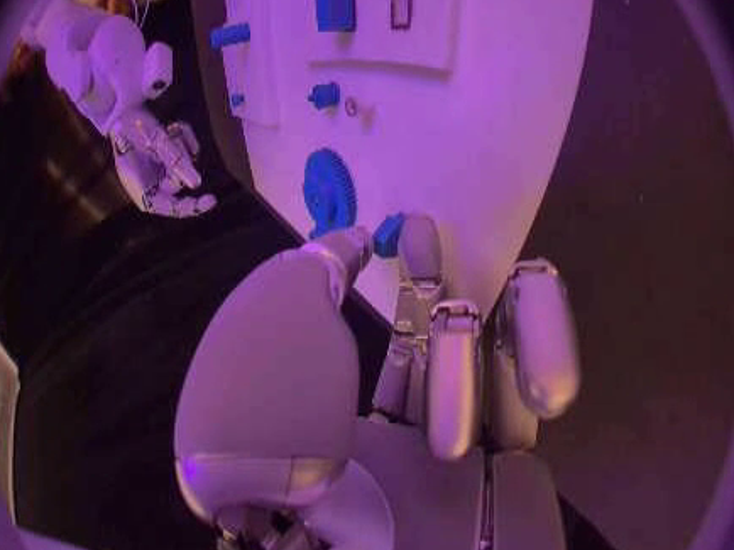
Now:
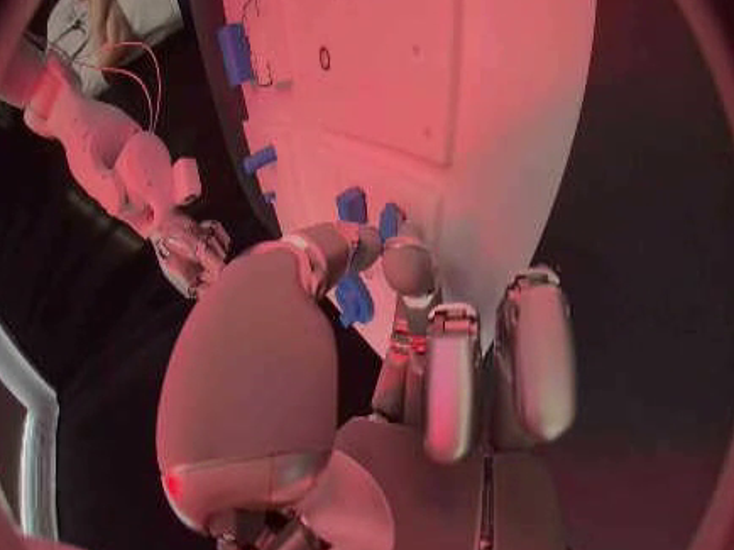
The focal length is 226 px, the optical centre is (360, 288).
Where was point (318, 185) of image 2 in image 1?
[296, 42]
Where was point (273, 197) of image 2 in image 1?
[242, 99]
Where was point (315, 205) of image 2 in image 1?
[289, 77]
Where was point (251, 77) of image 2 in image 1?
out of view
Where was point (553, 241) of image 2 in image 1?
moved
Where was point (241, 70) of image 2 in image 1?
out of view
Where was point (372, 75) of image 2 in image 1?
out of view
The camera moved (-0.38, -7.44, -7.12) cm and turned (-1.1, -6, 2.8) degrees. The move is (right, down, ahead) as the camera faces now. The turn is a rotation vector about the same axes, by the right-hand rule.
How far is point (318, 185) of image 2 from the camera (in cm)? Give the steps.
Same point in image 1: (296, 42)
Lens distortion: too large to triangulate
Estimated depth ≈ 20.6 cm
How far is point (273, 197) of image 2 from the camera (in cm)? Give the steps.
Same point in image 1: (242, 99)
Lens distortion: too large to triangulate
Estimated depth ≈ 30.1 cm
